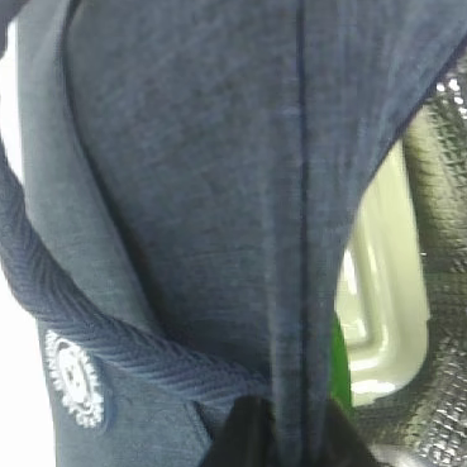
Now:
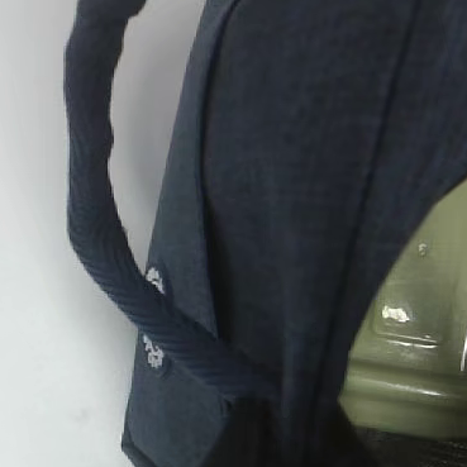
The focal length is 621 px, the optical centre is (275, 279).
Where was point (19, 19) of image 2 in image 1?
out of view
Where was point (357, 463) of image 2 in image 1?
on the gripper
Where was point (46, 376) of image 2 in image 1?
out of view
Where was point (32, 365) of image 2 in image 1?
out of view
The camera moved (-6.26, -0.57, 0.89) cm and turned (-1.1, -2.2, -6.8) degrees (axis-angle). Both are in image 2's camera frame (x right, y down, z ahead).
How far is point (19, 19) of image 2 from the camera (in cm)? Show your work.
In image 1: out of view, so can't triangulate
Estimated depth ≈ 22.0 cm
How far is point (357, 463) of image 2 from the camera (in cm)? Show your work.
In image 1: it moves with the camera, so can't triangulate
Estimated depth ≈ 9.3 cm
